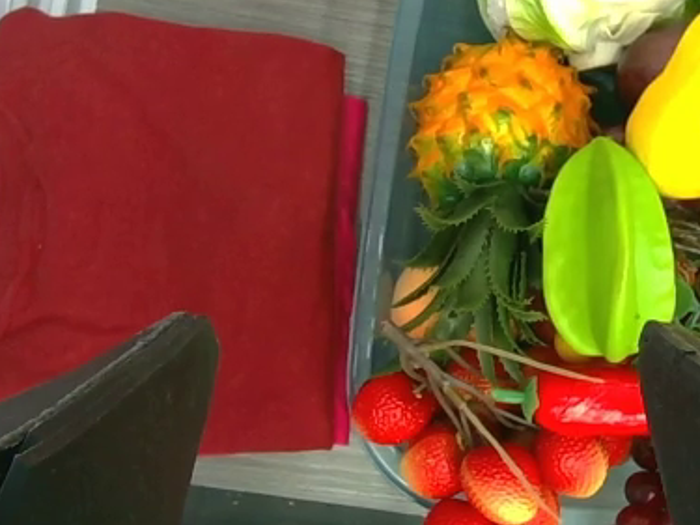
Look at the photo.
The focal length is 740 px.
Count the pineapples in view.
There is one pineapple.

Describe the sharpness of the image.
Slightly soft and blurry

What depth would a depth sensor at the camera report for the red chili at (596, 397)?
320 mm

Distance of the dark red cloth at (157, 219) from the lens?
435 mm

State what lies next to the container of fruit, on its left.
A folded dark red cloth lies to the left of the container.

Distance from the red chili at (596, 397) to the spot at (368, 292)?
127 mm

